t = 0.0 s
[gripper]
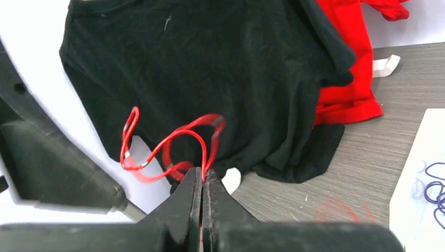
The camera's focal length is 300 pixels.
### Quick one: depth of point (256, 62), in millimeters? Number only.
444

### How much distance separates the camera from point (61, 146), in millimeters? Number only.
135

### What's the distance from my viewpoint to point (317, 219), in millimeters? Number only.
442

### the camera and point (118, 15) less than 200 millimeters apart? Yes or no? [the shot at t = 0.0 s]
No.

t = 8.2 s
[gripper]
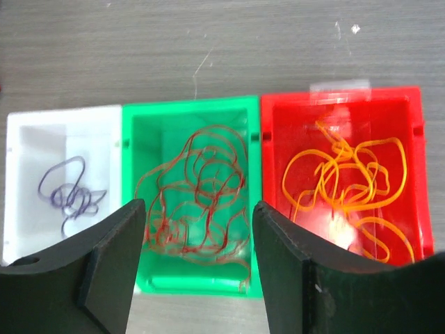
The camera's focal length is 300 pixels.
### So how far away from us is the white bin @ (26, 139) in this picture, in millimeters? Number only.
287

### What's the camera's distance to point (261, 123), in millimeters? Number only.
248

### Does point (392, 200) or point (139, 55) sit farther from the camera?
point (139, 55)

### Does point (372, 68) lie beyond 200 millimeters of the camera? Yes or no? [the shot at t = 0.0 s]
Yes.

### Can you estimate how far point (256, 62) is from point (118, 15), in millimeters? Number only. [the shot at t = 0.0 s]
212

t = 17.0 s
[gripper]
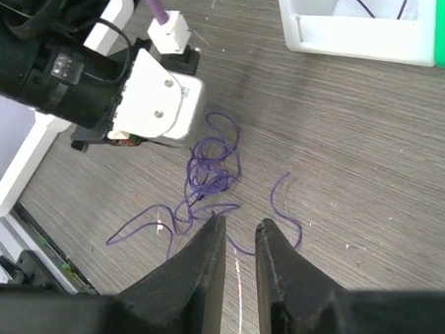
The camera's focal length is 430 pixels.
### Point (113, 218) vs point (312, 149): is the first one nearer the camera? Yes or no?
No.

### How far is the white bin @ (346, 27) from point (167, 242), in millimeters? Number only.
250

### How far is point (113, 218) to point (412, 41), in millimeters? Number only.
348

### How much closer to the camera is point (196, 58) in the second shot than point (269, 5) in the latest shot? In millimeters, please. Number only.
77

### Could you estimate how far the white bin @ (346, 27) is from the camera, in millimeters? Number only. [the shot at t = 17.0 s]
302

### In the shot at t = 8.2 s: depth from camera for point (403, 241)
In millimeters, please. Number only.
243

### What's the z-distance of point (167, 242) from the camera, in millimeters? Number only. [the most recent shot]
415

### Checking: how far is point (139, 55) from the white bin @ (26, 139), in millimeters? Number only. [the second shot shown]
156

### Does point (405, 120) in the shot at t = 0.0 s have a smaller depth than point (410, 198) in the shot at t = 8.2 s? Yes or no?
No.

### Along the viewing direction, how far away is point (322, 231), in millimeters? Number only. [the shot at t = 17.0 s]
317

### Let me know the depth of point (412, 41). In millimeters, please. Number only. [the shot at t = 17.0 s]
271

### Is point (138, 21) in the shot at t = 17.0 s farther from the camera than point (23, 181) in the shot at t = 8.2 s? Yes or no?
Yes.

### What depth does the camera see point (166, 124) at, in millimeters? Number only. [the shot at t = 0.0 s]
568

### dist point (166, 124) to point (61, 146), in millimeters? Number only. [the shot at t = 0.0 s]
434

